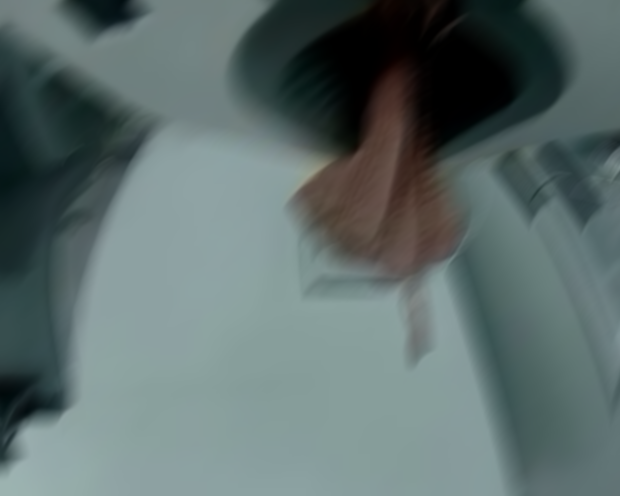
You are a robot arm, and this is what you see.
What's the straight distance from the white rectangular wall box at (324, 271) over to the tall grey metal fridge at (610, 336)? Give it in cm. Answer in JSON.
{"result_cm": 59.1}
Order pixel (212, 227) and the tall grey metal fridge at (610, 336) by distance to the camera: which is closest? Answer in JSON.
{"result": "tall grey metal fridge at (610, 336)"}
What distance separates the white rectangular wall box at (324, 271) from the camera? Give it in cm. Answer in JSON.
{"result_cm": 55.5}
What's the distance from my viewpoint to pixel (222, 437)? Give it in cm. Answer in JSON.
{"result_cm": 38.1}
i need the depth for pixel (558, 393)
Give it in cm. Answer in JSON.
{"result_cm": 32.9}
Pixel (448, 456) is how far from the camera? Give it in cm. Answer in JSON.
{"result_cm": 35.5}
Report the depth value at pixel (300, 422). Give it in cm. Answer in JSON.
{"result_cm": 40.2}
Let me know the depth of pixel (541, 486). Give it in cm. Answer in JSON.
{"result_cm": 29.8}
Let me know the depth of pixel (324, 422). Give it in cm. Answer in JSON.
{"result_cm": 40.3}
